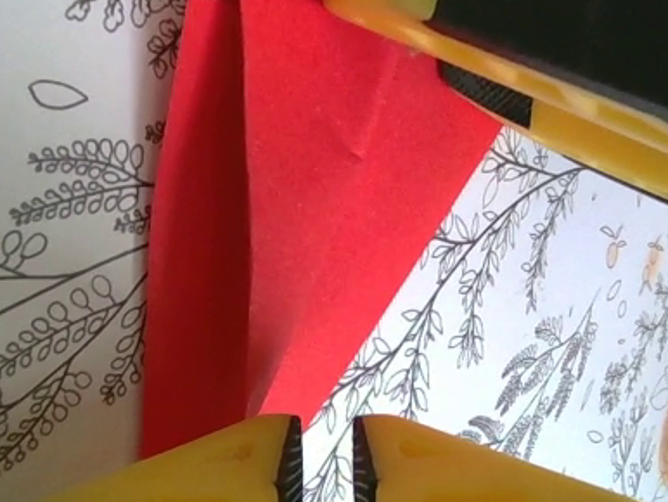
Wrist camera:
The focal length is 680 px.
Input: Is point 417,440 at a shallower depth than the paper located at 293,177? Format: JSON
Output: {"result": true}
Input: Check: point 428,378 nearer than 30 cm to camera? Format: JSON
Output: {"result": true}
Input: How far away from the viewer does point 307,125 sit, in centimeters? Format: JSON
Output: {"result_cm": 10.4}
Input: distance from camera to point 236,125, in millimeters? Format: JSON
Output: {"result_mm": 96}
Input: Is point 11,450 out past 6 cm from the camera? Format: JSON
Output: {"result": true}
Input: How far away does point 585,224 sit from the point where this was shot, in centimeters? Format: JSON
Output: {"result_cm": 19.8}
